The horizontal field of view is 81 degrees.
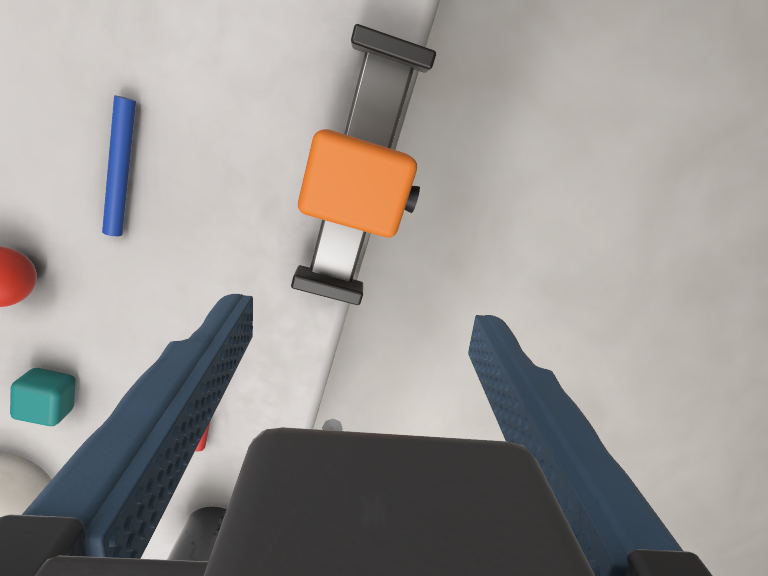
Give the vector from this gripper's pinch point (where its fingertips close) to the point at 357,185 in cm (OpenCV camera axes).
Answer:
(-1.4, -9.5, 18.7)

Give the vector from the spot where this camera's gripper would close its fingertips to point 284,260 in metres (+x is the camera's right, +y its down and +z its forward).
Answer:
(-0.098, -0.043, 0.310)

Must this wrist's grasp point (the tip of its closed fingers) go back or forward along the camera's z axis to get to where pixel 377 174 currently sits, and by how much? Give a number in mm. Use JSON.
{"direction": "forward", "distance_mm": 185}

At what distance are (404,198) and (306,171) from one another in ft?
0.262

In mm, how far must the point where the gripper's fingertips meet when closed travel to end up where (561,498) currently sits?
92

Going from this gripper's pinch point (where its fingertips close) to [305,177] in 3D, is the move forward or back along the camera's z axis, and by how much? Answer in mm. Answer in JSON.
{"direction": "forward", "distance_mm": 186}

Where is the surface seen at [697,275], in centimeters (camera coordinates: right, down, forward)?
(94.0, -3.8, 135.4)

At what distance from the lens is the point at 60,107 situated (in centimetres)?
41.7

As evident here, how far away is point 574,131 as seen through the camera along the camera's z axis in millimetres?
1193

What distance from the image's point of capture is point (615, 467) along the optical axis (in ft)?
0.314

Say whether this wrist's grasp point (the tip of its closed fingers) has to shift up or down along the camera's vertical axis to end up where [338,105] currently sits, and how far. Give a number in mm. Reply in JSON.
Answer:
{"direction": "up", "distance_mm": 186}

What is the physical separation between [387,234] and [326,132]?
0.092 metres

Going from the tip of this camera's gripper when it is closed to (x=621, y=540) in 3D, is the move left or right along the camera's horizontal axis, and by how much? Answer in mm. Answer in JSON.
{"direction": "right", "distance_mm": 49}

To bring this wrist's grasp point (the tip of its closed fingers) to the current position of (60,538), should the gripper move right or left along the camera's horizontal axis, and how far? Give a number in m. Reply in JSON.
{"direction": "left", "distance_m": 0.039}

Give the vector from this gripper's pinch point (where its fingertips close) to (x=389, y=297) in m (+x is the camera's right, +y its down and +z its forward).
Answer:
(0.024, 0.014, 1.171)

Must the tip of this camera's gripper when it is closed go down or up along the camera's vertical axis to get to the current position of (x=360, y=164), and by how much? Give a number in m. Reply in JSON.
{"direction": "up", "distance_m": 0.110}

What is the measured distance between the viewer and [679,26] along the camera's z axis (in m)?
1.115

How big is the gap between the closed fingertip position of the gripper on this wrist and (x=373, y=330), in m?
1.213

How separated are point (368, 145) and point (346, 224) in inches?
2.53

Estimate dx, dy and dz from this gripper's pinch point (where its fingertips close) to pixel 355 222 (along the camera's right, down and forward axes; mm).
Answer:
(-16, -67, 198)
